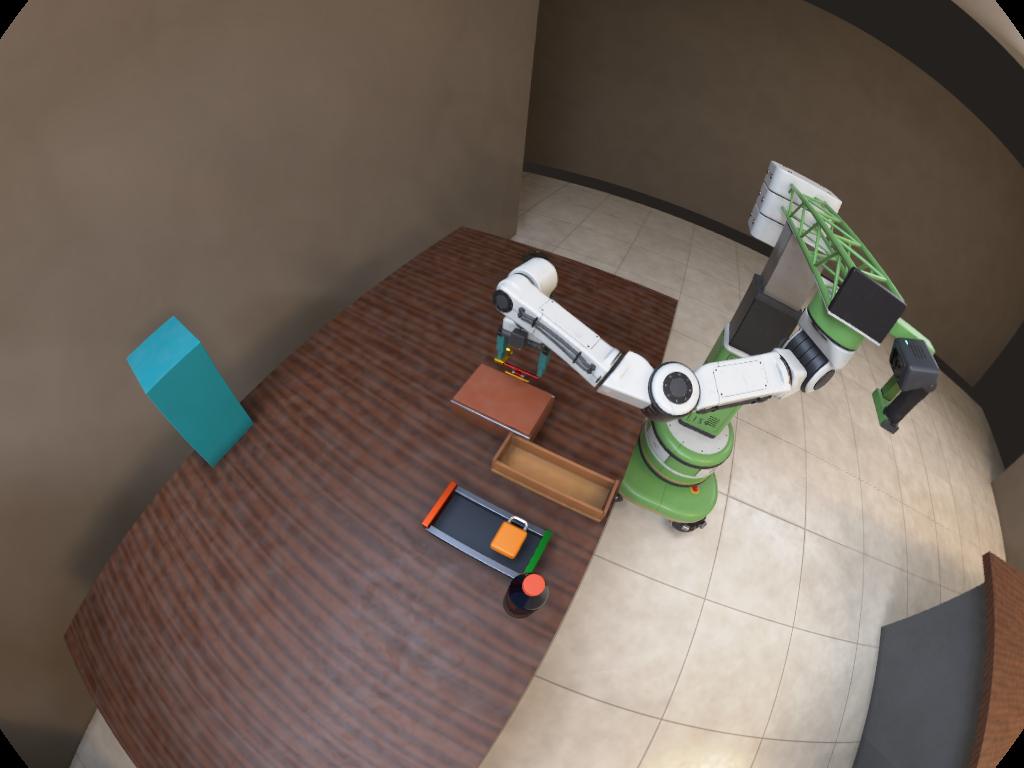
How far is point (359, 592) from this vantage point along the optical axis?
64.0cm

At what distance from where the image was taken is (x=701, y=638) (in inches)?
48.85

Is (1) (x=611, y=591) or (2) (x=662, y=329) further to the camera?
(1) (x=611, y=591)

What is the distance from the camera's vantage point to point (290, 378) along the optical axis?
0.990m

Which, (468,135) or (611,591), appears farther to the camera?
(468,135)

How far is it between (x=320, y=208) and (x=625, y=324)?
135.7cm

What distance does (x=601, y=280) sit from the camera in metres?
1.434

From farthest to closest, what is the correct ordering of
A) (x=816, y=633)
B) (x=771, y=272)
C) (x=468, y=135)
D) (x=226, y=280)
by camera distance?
(x=468, y=135), (x=816, y=633), (x=226, y=280), (x=771, y=272)

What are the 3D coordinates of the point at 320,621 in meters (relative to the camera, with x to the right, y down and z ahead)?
(-0.393, 0.487, 0.584)

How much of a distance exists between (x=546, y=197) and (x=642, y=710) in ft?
15.564

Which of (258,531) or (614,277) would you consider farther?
(614,277)

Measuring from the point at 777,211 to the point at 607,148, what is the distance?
4589 millimetres

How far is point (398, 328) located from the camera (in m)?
1.159

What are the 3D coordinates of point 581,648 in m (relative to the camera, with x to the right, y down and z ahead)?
(0.284, 1.080, 1.236)

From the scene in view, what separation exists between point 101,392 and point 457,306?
134.5cm

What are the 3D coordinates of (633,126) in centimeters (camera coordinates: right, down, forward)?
(167.2, -354.4, 408.2)

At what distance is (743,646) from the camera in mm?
1190

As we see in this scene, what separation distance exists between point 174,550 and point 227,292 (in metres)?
0.954

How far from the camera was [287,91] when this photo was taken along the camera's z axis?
89.0 centimetres

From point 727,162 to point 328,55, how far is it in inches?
192.55

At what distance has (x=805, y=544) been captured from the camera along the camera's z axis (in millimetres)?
1514

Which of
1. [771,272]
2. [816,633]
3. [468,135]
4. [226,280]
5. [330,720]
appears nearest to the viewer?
[330,720]

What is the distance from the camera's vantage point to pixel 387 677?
0.532 m
